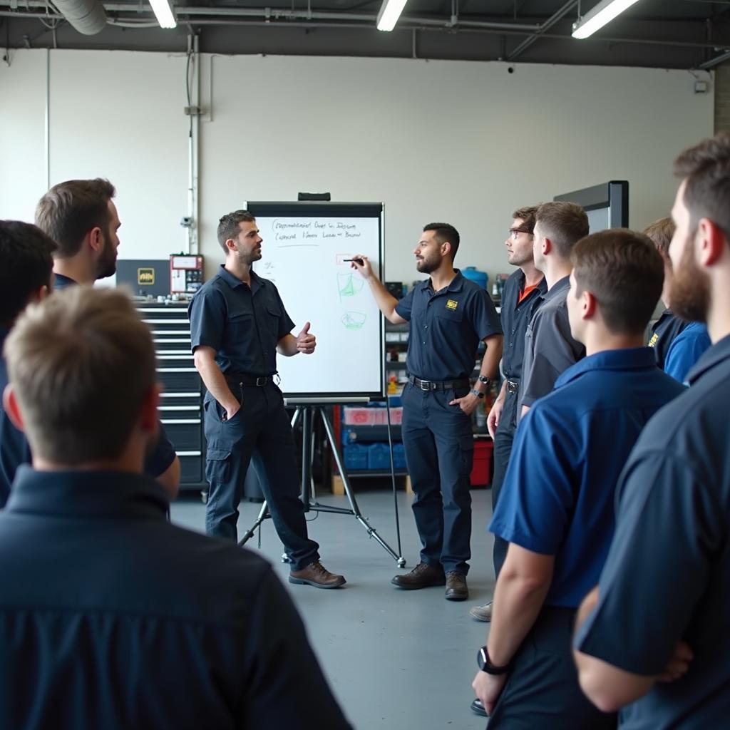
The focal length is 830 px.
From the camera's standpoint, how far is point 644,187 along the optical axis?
25.3 feet

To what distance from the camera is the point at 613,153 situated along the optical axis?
7.68 metres

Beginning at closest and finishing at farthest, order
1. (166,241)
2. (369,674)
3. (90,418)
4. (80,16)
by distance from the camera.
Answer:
(90,418)
(369,674)
(80,16)
(166,241)

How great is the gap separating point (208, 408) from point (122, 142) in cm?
407

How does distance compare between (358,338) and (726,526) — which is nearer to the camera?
(726,526)

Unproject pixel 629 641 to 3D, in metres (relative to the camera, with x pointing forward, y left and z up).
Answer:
(1.00, -0.32, -0.34)

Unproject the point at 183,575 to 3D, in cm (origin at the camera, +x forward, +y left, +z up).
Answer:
(83, 18, -21)

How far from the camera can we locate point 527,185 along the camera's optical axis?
758cm

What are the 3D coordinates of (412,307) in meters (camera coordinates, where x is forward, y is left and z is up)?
(4.46, -0.26, 0.31)

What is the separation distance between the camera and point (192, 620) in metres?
0.82

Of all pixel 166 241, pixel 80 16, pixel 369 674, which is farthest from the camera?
pixel 166 241

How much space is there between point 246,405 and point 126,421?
3046 millimetres

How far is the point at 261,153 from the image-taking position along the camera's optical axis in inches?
287

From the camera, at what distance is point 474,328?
4.28 m

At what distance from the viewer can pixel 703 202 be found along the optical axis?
1054 millimetres

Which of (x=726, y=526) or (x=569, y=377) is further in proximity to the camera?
(x=569, y=377)

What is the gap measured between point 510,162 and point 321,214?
135 inches

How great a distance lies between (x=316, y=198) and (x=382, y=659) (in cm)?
258

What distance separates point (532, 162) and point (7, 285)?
6.63m

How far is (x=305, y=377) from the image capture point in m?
4.69

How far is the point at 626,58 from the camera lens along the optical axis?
773 centimetres

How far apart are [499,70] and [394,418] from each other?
3359 mm

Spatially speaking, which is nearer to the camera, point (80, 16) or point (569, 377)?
point (569, 377)
